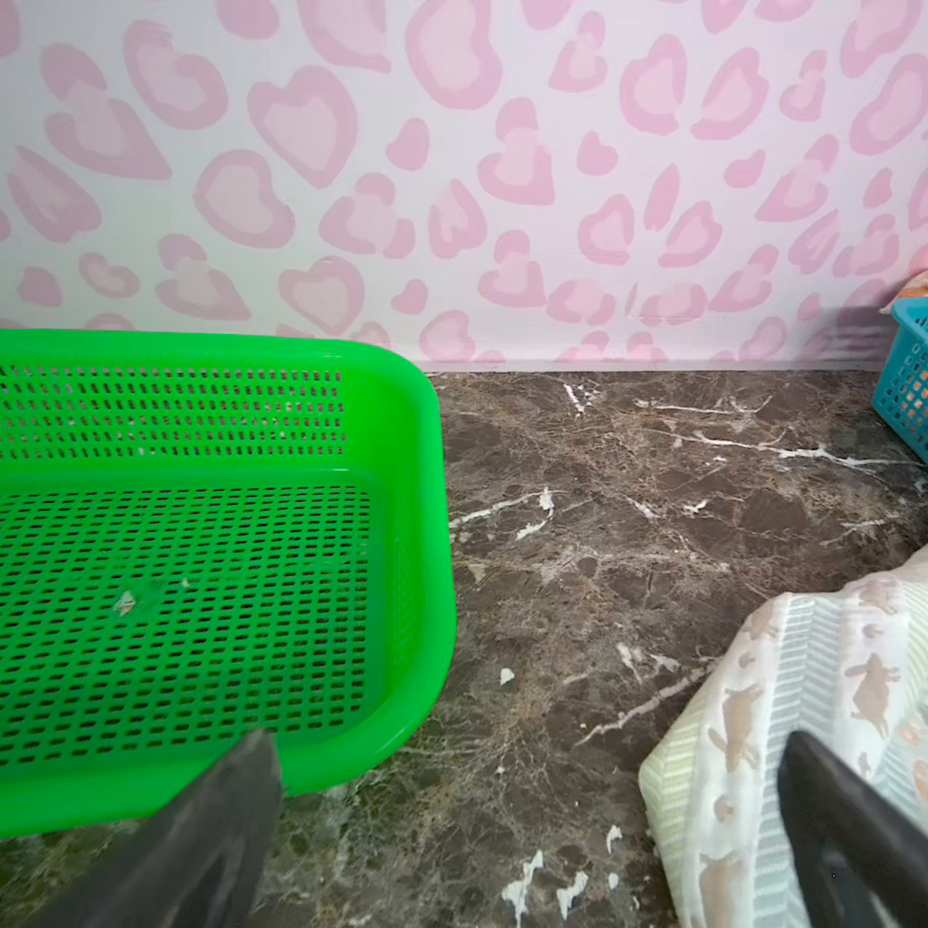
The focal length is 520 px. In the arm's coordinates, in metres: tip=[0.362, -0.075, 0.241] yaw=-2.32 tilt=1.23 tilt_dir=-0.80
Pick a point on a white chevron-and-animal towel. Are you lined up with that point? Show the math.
White chevron-and-animal towel: at (844, 681)
Where the gripper would land if lowered straight down: (447, 911)
Error right in the picture ≈ 0.210 m
Error up in the picture ≈ 0.087 m
Picture right, in the arm's axes = (cos(yaw), sin(yaw)) = (cos(-2.32), sin(-2.32)) = (-0.681, -0.732)
Picture up, in the arm's axes = (-sin(yaw), cos(yaw)) = (0.732, -0.681)
Move = error right * picture right + error up * picture up = 0.210 * (-0.681, -0.732) + 0.087 * (0.732, -0.681) = (-0.079, -0.213) m
New position = tip + move = (0.362, -0.075) + (-0.079, -0.213) = (0.283, -0.288) m
Distance to move = sqrt((-0.079)^2 + (-0.213)^2) = 0.227 m
Lined up (within 0.02 m)? 0.227 >= 0.02, so no
